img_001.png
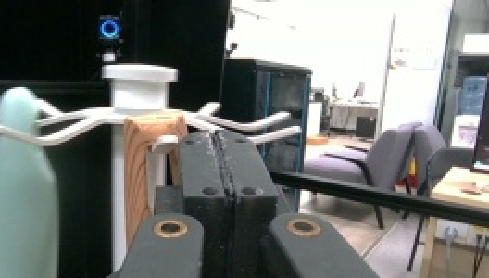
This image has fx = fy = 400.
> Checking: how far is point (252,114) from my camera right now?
155 centimeters
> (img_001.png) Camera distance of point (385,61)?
454 centimeters
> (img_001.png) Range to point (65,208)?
127 centimeters
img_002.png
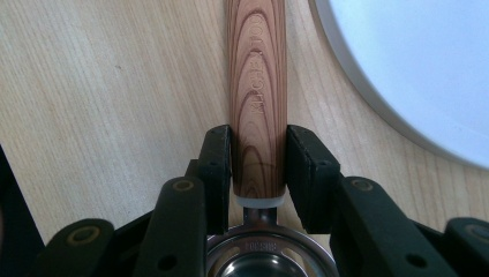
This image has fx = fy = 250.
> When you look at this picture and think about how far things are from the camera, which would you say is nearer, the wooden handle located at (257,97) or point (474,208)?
The wooden handle located at (257,97)
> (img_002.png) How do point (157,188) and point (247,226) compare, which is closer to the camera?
Point (247,226)
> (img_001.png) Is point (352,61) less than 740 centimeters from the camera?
Yep
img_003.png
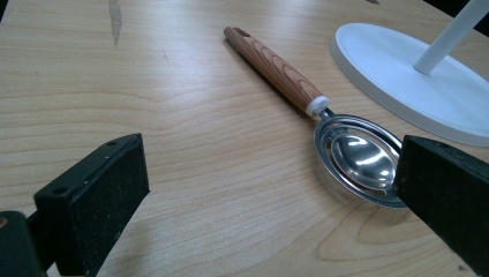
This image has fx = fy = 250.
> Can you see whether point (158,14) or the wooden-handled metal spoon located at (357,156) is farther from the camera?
Point (158,14)
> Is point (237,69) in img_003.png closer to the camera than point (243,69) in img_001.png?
Yep
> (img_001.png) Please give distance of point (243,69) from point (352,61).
356 centimeters
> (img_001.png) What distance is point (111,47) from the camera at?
132 centimeters
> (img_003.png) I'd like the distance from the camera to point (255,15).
29 centimeters
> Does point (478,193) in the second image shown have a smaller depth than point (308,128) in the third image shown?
Yep
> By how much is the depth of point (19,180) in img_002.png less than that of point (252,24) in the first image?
509 centimeters
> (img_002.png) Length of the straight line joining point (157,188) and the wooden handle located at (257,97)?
6 centimeters
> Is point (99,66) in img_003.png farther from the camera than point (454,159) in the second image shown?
Yep
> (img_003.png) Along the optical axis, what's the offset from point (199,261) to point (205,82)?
8 centimeters
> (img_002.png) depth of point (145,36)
11 centimeters
